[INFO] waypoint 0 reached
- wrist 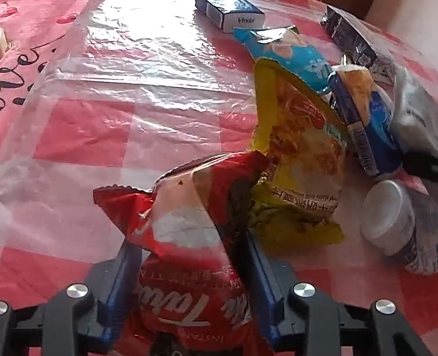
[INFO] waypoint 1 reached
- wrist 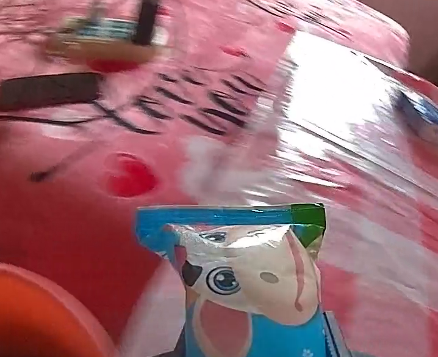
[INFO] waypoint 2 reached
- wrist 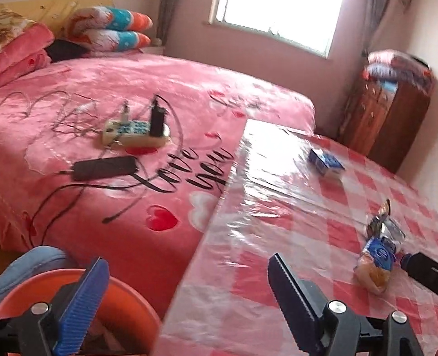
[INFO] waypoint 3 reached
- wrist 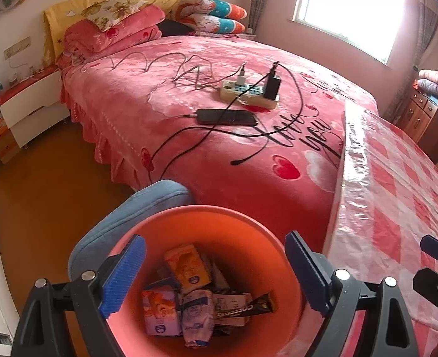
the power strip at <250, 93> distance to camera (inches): 20
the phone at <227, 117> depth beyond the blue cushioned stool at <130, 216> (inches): 7
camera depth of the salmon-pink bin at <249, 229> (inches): 9
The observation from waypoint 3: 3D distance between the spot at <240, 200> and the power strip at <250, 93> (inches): 13
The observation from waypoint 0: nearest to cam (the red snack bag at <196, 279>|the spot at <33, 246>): red snack bag at <196, 279>
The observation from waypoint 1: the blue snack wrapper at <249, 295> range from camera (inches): 4
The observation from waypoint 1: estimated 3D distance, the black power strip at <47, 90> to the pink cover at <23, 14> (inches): 12
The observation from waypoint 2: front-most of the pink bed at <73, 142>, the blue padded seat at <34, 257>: blue padded seat
